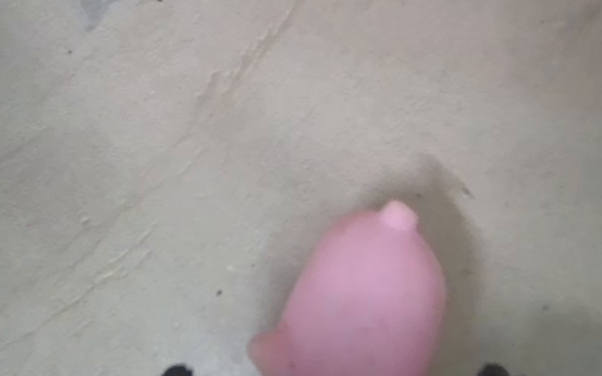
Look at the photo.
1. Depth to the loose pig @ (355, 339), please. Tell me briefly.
In camera coordinates, the loose pig @ (355, 339) has a depth of 4.0 inches.
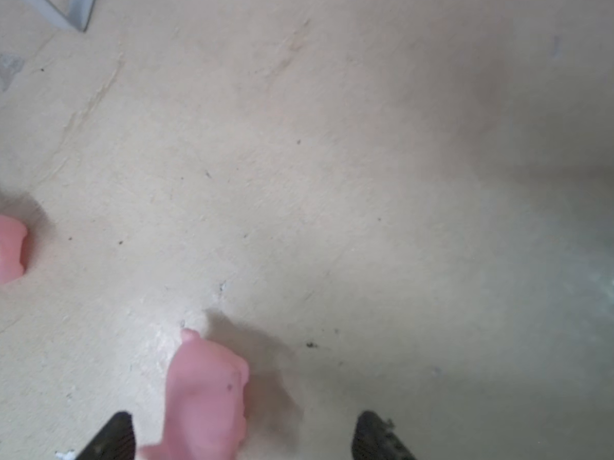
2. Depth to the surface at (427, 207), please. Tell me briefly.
In camera coordinates, the surface at (427, 207) has a depth of 5.1 inches.
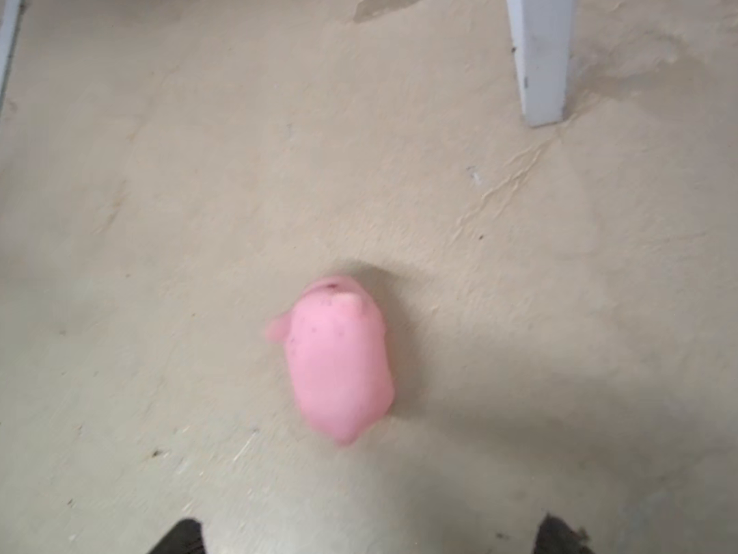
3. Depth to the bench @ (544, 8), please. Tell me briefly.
In camera coordinates, the bench @ (544, 8) has a depth of 4.3 inches.
